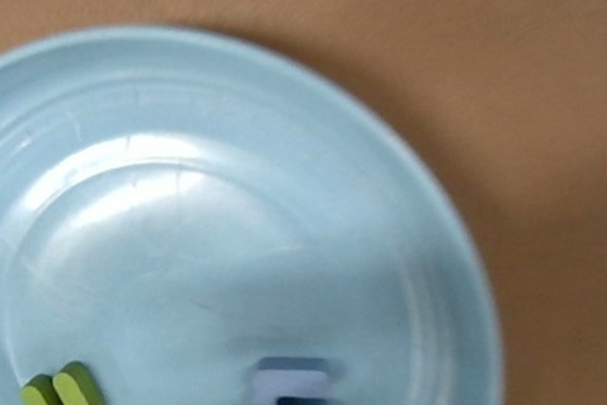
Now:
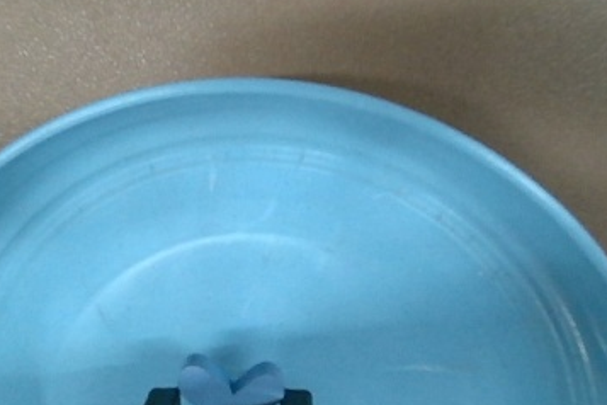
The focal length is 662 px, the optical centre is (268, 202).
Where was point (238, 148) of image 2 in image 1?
[85, 99]
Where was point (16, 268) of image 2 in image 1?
out of view
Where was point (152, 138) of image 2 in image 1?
[15, 106]
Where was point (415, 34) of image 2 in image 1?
out of view
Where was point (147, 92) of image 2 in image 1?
out of view
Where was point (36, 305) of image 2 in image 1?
out of view
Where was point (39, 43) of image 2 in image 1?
out of view
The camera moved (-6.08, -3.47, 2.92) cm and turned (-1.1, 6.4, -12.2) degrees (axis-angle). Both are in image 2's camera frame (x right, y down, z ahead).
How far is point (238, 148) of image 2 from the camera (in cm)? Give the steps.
Same point in image 1: (85, 99)
Lens distortion: small
With the camera's turn undone = (85, 99) rotated by (1.1, -6.4, 12.2) degrees = (31, 36)
Parallax in x = 31 - 238 = -207 px
Pixels from centre = 31 - 268 = -237 px
Depth = (focal length · move right - pixels from centre · move ahead) / parallax = (662 · (-6.08) - (-237) · 2.92) / (-207) = (-4024.96 - (-692.04)) / (-207) = -3332.92 / (-207) = 16.1 cm
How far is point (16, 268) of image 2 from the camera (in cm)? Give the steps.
Same point in image 1: out of view, so can't triangulate
Depth ≈ 17.2 cm
